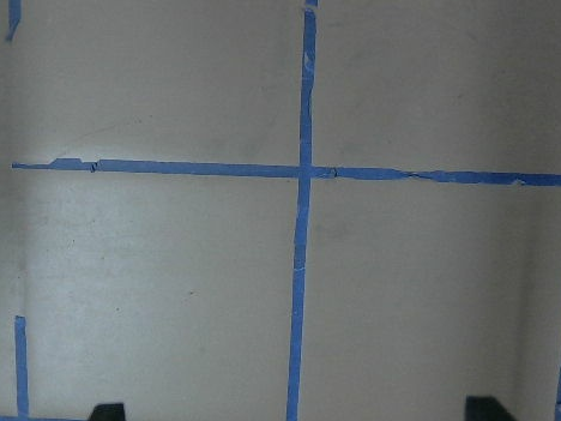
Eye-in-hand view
What distance is there between point [534, 71] and point [336, 16]? Use millimetres. Leave out the unit.
=> 167
In three-dimensional space, how far apart are point [94, 109] and point [478, 215]? Use millimetres. Leave out the unit.
=> 336
What's the camera depth reading for point [94, 109]? Use millimetres. Leave out the unit.
=> 460
In three-dimensional space, how far apart are point [354, 349] and point [546, 325]? Use millimetres. Leave out the unit.
=> 167
Can you tell how far point [546, 325] is from the camera? Use millimetres. Leave out the unit.
=> 495
camera to point [354, 349] distance pls
Use millimetres. Leave out the unit.
=> 495
I want to know how far point [534, 71] is from the camera. Use millimetres. Leave out the unit.
=> 463
